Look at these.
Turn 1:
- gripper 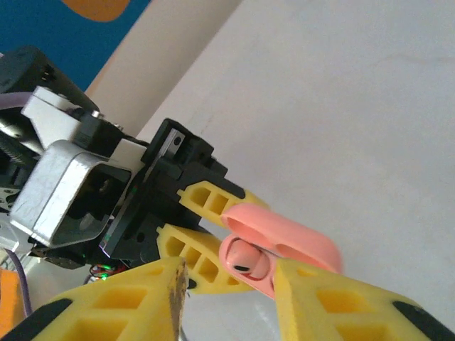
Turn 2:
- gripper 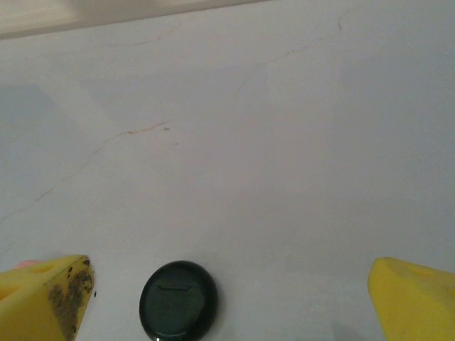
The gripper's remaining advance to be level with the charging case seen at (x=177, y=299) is 4 cm.
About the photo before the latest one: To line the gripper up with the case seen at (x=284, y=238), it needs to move 2 cm to the right.
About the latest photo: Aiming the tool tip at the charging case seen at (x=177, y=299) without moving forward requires 3 cm to the left and 7 cm down.
